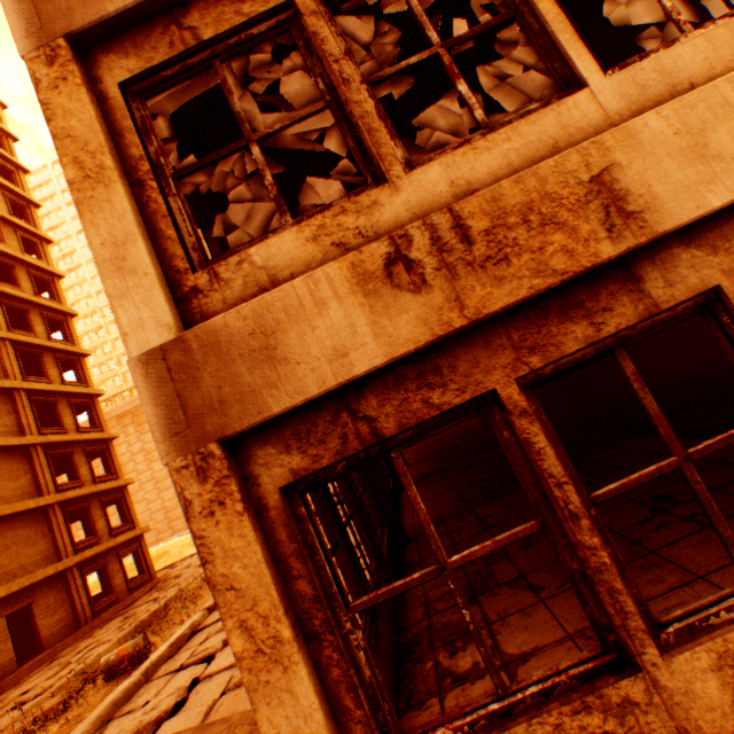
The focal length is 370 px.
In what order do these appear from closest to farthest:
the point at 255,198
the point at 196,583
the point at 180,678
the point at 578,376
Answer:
the point at 255,198 < the point at 180,678 < the point at 578,376 < the point at 196,583

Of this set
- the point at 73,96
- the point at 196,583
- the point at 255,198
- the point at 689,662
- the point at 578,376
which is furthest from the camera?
the point at 196,583

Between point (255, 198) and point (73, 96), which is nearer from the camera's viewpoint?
point (73, 96)

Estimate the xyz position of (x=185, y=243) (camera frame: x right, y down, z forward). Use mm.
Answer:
(-1201, -814, 2424)

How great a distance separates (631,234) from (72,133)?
3519 mm

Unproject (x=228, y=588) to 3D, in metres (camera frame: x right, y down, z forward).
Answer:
(-0.74, 1.18, 1.95)

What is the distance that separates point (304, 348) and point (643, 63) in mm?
2743

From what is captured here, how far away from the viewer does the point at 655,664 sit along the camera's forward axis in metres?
1.85

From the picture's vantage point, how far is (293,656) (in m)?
1.88

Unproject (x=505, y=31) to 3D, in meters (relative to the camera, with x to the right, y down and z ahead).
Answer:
(1.64, -3.97, 4.35)

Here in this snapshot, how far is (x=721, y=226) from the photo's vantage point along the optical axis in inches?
83.1

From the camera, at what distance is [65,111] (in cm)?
245

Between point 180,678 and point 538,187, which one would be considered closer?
point 538,187

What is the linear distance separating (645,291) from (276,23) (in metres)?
3.05

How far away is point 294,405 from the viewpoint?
2.06m

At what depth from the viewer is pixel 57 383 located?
21562 mm

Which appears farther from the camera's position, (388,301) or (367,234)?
(367,234)

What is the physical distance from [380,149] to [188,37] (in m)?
1.66

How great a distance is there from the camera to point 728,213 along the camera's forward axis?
2117 mm

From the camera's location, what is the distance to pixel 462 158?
230 cm

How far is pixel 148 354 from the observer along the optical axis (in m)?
2.17

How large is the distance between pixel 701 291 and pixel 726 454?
3.81m

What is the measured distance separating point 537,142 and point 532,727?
10.7 feet
